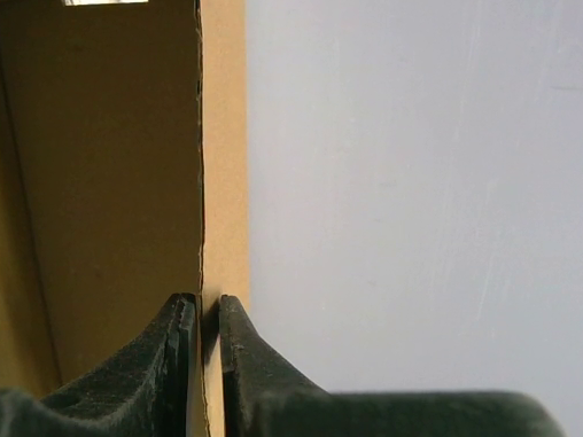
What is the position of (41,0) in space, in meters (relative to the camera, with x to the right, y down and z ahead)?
(-0.077, -0.068, 0.147)

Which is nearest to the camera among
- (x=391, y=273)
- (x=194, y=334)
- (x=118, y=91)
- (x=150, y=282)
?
(x=194, y=334)

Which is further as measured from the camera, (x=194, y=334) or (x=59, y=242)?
(x=59, y=242)

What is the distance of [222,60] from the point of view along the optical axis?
0.441 feet

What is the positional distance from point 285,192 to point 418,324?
9.78 inches

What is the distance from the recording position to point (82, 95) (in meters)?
0.16

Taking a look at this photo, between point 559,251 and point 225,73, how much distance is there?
1.829ft

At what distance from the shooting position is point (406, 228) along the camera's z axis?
60.6 centimetres

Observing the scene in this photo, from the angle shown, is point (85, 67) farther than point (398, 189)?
No

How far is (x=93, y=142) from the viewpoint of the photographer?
0.16 meters

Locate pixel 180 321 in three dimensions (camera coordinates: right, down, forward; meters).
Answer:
(-0.026, 0.024, 0.115)

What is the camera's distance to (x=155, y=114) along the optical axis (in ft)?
0.49

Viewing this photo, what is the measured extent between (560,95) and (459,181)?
0.12 m

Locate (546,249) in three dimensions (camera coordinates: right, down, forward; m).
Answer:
(0.282, 0.036, 0.594)

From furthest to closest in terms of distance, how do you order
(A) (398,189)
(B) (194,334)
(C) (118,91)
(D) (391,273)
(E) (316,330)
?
1. (E) (316,330)
2. (D) (391,273)
3. (A) (398,189)
4. (C) (118,91)
5. (B) (194,334)

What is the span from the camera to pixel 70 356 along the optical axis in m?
0.20

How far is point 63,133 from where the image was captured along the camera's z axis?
0.17 meters

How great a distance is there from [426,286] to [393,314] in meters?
0.06

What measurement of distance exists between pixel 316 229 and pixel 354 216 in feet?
0.16

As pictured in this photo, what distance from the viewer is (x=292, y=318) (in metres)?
0.69

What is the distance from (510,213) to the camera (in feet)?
1.91
